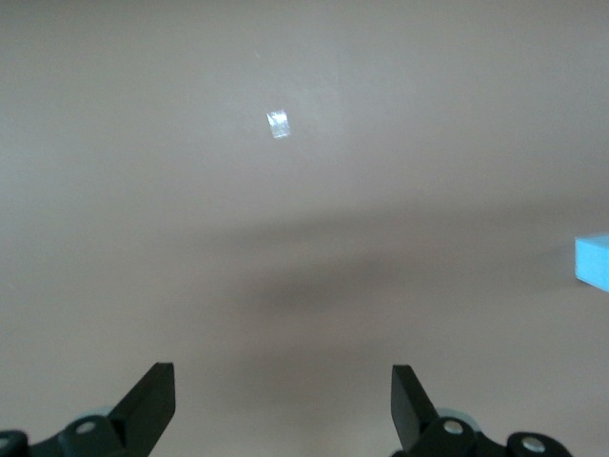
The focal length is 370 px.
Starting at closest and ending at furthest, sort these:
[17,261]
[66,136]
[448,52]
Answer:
[448,52] → [66,136] → [17,261]

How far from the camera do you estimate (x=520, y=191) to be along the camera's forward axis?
526mm

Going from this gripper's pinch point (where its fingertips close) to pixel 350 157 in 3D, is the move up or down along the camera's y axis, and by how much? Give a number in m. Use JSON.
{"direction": "up", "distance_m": 0.167}

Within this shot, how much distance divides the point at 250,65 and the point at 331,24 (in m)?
0.12

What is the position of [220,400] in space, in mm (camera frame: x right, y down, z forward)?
(-146, 281, 615)

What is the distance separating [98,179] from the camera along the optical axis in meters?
0.53

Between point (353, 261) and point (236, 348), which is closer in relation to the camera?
point (353, 261)

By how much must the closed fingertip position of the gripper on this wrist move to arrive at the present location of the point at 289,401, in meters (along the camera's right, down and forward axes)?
(-0.019, 0.219, 0.450)

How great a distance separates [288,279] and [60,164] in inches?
14.54

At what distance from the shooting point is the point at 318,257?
553 millimetres

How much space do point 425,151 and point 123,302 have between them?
1.671 ft

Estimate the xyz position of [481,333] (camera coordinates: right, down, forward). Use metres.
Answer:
(0.276, 0.160, 0.579)

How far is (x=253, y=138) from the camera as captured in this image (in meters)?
0.51

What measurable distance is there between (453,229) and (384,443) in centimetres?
38.6

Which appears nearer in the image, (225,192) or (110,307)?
(225,192)

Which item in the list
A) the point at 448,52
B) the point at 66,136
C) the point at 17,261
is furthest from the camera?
the point at 17,261

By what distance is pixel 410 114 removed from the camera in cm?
50.3

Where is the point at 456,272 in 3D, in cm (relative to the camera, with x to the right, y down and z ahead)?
(22.5, 6.1, 55.6)

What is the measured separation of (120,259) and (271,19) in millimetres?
406

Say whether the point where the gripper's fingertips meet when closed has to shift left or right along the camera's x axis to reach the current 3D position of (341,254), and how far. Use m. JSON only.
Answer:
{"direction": "right", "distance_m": 0.061}

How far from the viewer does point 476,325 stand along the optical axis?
0.58 m

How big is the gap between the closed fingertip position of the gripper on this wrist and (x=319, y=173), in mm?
388

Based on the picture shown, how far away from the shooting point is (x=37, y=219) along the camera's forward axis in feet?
1.79

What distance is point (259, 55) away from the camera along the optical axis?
48.7cm

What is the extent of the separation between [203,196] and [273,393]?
1.123 ft

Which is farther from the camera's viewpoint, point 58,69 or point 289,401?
point 289,401

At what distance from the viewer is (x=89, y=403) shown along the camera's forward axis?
619 mm
